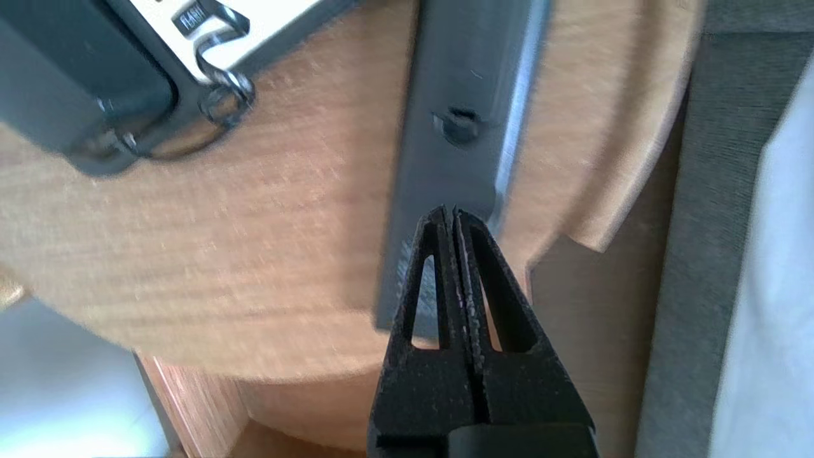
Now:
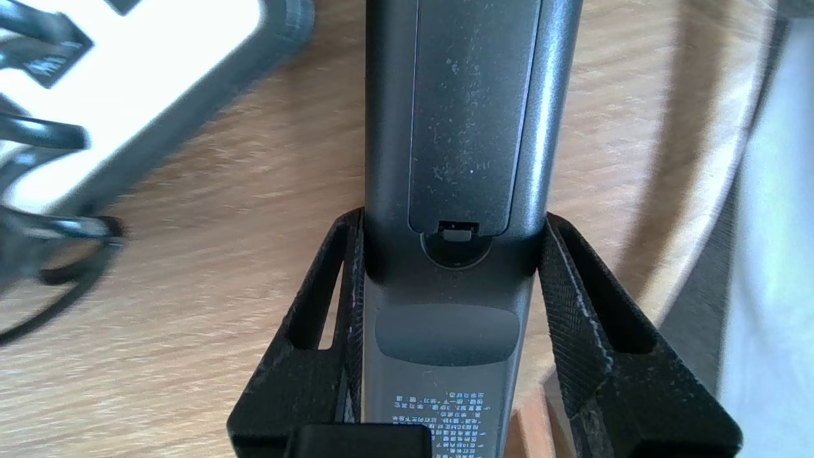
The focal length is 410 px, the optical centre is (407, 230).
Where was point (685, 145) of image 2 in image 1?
[640, 88]
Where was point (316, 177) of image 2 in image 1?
[375, 89]
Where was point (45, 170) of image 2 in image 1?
[219, 48]
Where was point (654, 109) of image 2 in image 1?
[619, 59]
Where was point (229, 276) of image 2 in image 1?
[305, 158]
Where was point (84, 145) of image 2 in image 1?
[247, 33]
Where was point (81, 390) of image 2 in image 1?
[189, 237]
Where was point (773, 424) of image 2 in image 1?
[765, 420]
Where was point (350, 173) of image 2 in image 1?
[399, 89]
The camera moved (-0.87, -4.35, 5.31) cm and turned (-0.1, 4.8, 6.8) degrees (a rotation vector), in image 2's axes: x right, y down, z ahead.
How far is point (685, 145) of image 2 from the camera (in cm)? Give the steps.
In image 1: (640, 88)
Lens distortion: small
Corrected for the turn = (640, 88) rotated by (0.1, -4.8, -6.8) degrees = (579, 69)
Parallax in x = 579 - 685 = -106 px
Pixels from centre = 579 - 407 = 172 px
Depth = (focal length · move right - pixels from centre · move ahead) / parallax = (410 · (-0.87) - 172 · 5.31) / (-106) = (-356.7 - 913.32) / (-106) = -1270.02 / (-106) = 12.0 cm
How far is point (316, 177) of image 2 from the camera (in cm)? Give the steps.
In image 1: (375, 89)
Lens distortion: small
Corrected for the turn = (375, 89) rotated by (0.1, -4.8, -6.8) degrees = (323, 93)
Parallax in y = 93 - 177 = -84 px
Pixels from centre = 93 - 230 = -137 px
Depth = (focal length · move down - pixels from centre · move ahead) / parallax = (410 · (-4.35) - (-137) · 5.31) / (-84) = (-1783.5 - (-727.47)) / (-84) = -1056.03 / (-84) = 12.6 cm
